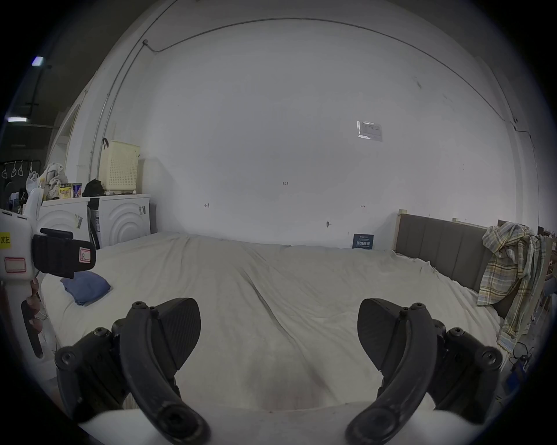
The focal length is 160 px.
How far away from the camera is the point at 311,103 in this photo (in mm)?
1094

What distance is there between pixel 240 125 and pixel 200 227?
35.90 inches

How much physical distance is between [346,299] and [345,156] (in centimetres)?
103.6

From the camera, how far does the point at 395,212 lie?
113.8cm

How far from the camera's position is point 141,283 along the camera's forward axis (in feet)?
1.483

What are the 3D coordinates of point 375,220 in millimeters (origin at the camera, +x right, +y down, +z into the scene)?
(771, -17, 1166)

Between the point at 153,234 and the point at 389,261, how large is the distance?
1.725m

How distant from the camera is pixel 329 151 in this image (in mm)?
1141

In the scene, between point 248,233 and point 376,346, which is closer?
point 376,346

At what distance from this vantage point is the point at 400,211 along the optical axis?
1075mm

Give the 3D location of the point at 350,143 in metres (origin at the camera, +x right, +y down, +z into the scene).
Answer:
(0.558, -0.619, 1.115)

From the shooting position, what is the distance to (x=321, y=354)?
28.8cm

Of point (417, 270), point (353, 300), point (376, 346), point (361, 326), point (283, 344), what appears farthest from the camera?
point (417, 270)

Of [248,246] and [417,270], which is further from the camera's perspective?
[248,246]

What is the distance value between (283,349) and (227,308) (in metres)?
0.213

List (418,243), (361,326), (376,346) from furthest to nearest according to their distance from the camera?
(418,243) > (361,326) > (376,346)

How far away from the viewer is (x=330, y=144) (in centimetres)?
113.3

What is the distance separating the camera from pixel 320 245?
1233 mm

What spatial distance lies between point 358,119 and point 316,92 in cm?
41.7

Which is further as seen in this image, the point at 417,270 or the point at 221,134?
the point at 221,134

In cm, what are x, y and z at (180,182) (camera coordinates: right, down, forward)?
(-88.7, -36.5, 129.1)

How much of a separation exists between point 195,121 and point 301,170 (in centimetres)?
107.2

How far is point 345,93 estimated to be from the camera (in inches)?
41.23
